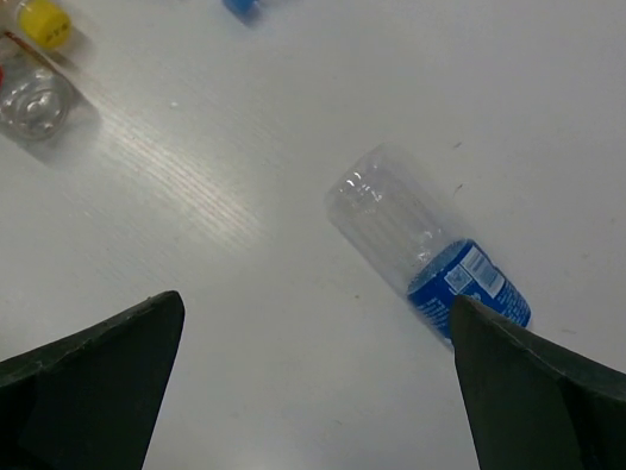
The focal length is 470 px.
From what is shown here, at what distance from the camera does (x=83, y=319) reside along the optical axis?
0.358 meters

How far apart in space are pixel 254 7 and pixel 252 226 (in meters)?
0.185

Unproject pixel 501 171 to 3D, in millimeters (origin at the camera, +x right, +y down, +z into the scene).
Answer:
(158, -53, 385)

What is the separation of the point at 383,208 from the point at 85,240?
0.235 m

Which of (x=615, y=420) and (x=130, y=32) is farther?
(x=130, y=32)

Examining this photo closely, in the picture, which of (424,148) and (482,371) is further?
(424,148)

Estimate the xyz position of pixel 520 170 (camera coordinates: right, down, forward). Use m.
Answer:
(0.175, -0.054, 0.386)

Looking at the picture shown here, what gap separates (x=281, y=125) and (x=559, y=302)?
0.889 feet

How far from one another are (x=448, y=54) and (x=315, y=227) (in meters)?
0.188

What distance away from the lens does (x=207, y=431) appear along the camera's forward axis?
0.352 meters

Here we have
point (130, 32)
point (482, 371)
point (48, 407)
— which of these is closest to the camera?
point (48, 407)

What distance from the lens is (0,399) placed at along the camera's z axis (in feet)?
0.235

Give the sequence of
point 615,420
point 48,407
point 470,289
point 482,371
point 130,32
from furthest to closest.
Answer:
1. point 130,32
2. point 470,289
3. point 482,371
4. point 48,407
5. point 615,420

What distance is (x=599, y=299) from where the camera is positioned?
37.5 cm

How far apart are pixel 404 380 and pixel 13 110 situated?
0.347 meters

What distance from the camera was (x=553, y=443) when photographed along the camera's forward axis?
0.076 metres

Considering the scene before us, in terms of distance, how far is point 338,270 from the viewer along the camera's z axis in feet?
1.213

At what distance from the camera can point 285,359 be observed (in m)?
0.360

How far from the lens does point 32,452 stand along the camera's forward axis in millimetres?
79

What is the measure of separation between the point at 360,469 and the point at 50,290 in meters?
0.273

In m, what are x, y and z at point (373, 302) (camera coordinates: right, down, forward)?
(0.048, 0.054, 0.368)

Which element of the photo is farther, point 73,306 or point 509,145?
point 509,145

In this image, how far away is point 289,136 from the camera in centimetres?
38.2
